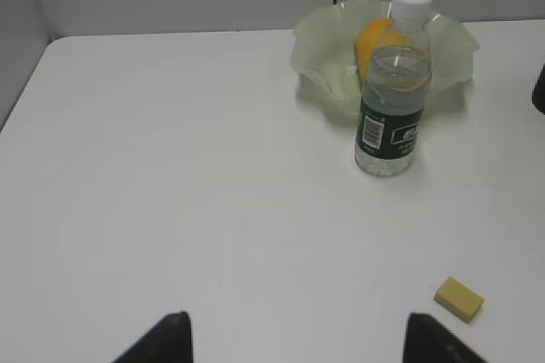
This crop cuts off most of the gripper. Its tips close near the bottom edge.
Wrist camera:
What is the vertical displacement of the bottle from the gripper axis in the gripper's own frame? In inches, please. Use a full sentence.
In the wrist camera image, the vertical offset of the bottle from the gripper's pointing line is 1.3 in up.
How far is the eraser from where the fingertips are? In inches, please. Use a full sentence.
The eraser is located 11.5 in from the end effector's fingertips.
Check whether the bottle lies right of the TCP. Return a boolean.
True
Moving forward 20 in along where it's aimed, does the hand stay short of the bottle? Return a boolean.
False
